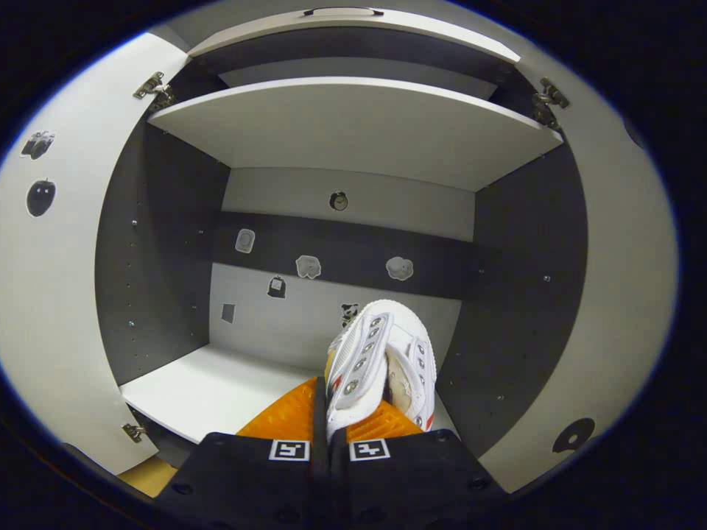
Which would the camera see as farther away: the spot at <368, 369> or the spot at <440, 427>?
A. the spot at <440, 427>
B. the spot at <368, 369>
A

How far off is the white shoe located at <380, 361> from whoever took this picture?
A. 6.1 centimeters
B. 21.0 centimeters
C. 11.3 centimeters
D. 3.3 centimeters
C

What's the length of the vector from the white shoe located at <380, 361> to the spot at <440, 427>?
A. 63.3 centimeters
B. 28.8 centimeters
B

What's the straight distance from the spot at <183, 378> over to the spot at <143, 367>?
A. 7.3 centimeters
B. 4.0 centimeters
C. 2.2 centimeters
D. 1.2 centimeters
A

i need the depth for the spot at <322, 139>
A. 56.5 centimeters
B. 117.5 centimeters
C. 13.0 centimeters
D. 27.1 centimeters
D

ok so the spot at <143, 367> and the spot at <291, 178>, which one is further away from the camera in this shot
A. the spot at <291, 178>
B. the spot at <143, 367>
A

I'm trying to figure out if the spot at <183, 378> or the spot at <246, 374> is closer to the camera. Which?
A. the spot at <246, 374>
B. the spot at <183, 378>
B

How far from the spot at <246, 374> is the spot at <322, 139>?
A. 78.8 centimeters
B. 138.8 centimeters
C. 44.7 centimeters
C

